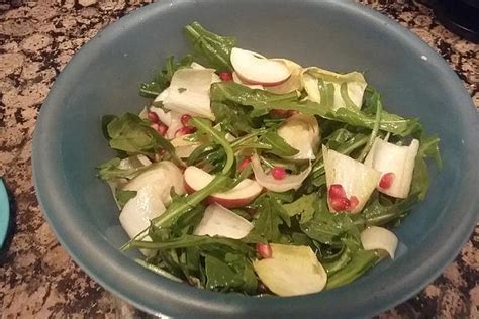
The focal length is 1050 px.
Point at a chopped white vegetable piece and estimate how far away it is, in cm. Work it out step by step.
Location: (291, 271)
Opposite edges: (253, 263), (326, 277)
Size in the image = sqrt((326 - 253)^2 + (277 - 263)^2) = 74 px
Physical size ≈ 4.6 cm
Depth = focal length * physical size / size in the image = 1050 * 4.6 / 74 = 65.3 cm
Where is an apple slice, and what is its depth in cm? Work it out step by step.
Location: (224, 197)
Opposite edges: (184, 179), (256, 197)
Size in the image = sqrt((256 - 184)^2 + (197 - 179)^2) = 74 px
Physical size ≈ 4.9 cm
Depth = focal length * physical size / size in the image = 1050 * 4.9 / 74 = 69.5 cm
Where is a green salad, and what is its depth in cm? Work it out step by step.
Location: (262, 171)
Opposite edges: (101, 165), (425, 189)
Size in the image = sqrt((425 - 101)^2 + (189 - 165)^2) = 325 px
Physical size ≈ 22.0 cm
Depth = focal length * physical size / size in the image = 1050 * 22.0 / 325 = 71.1 cm
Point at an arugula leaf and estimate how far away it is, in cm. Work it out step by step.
Location: (308, 108)
Opposite edges: (211, 88), (417, 128)
Size in the image = sqrt((417 - 211)^2 + (128 - 88)^2) = 210 px
Physical size ≈ 14.6 cm
Depth = focal length * physical size / size in the image = 1050 * 14.6 / 210 = 73.0 cm
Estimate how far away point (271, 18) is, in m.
0.784
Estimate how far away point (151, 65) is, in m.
0.773
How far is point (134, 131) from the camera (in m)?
0.722
